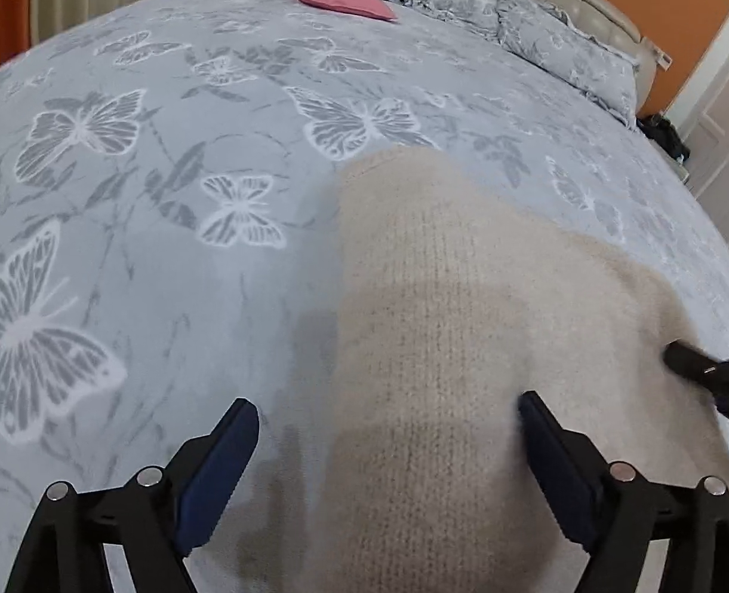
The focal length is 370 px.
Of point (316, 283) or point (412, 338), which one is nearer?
point (412, 338)

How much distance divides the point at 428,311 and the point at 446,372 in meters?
0.02

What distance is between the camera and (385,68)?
441 millimetres

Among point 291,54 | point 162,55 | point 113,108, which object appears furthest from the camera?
point 291,54

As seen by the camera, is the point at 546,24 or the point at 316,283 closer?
the point at 316,283

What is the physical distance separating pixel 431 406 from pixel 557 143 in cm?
55.3

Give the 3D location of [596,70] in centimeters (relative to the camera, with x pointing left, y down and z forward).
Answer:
(-86.4, -86.0, 99.3)

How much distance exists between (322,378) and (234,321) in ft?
0.16

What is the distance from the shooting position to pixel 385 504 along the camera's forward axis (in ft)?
0.29

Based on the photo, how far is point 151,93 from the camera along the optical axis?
262 millimetres

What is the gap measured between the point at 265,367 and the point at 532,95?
31.19 inches

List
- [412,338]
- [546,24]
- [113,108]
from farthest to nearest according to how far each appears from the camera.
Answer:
[546,24] > [113,108] > [412,338]

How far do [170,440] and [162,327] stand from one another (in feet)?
0.17

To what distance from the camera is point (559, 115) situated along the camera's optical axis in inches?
24.60

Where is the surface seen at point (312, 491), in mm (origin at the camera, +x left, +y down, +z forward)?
(21, 76, 130)

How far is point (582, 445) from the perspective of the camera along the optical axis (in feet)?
0.26

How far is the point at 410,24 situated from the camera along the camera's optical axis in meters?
0.74

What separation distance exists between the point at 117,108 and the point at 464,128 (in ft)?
1.19

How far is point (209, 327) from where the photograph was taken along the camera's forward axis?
160 millimetres

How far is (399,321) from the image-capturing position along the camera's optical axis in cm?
12.4

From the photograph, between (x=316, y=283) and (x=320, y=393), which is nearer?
(x=320, y=393)

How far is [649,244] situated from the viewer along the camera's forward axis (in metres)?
0.40

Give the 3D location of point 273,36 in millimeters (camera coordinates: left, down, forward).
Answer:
(134, -368, 418)
